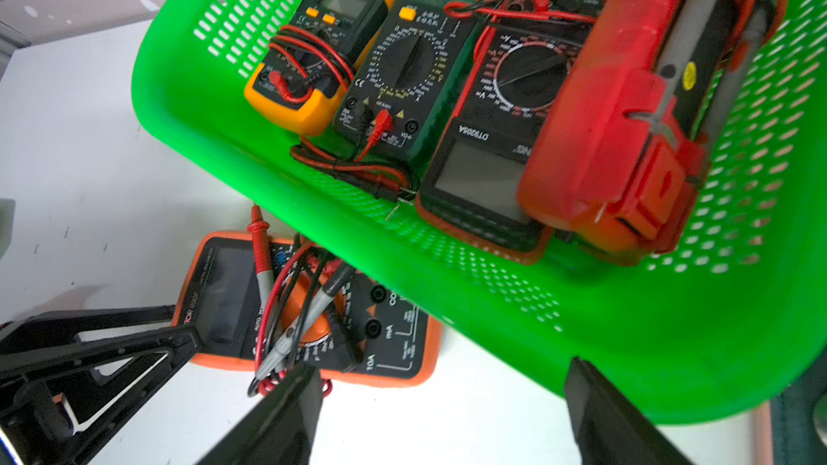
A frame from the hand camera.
Input: Sweeping upward from the bottom border of the picture, would the red-edged multimeter near (397, 335) be reached before the black multimeter near (409, 73)?
Output: Yes
Input: If a loop walks image rows from top to bottom, which of the black multimeter near (409, 73) or the red-edged multimeter near (397, 335) does it hit first?
Output: The black multimeter
